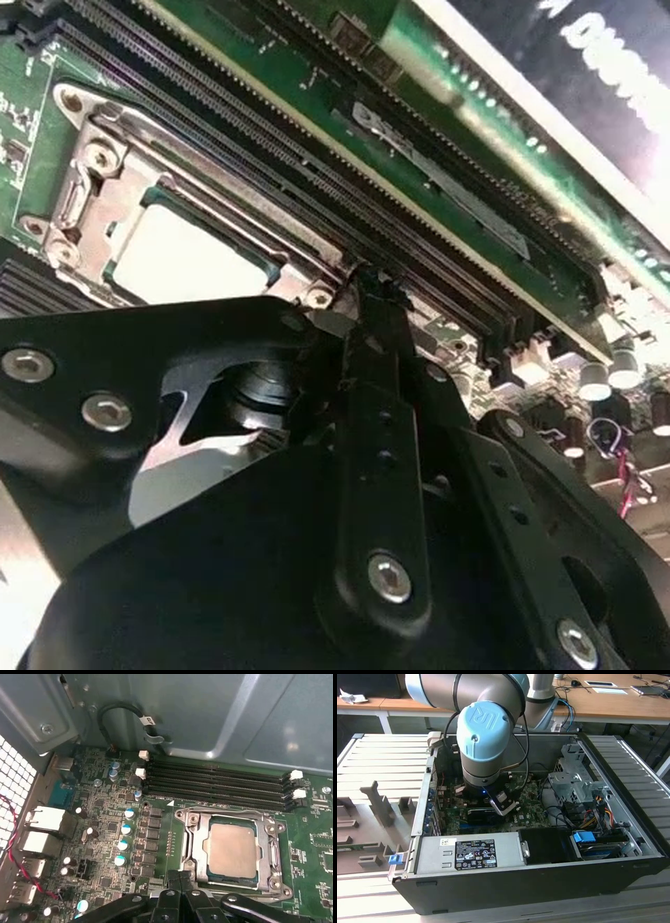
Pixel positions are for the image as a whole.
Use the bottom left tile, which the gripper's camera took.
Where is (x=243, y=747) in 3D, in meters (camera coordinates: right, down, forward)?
(0.073, -0.050, 0.192)

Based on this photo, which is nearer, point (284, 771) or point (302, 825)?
point (302, 825)

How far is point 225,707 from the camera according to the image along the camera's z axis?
0.158 m

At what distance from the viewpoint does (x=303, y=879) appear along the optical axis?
6.82 inches

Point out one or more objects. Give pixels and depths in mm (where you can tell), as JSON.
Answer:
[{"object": "cpu cover", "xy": [198, 845], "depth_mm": 174}, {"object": "red-black wire", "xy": [11, 854]}]

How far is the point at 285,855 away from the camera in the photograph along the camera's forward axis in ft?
0.591

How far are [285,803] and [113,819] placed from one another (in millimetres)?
161

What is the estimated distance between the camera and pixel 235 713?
161 millimetres

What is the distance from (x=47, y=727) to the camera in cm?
13.8

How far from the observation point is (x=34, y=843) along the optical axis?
14.7 centimetres

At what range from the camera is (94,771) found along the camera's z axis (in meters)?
0.205

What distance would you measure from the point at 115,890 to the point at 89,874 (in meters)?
0.025

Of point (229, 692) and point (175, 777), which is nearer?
point (229, 692)

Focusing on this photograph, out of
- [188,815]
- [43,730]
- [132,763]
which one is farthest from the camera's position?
[132,763]

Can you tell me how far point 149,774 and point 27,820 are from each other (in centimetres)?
10.5

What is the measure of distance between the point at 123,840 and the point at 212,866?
76 mm

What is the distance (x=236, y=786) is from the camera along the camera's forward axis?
203 mm

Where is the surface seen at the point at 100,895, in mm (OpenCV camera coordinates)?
(-51, 75, 162)
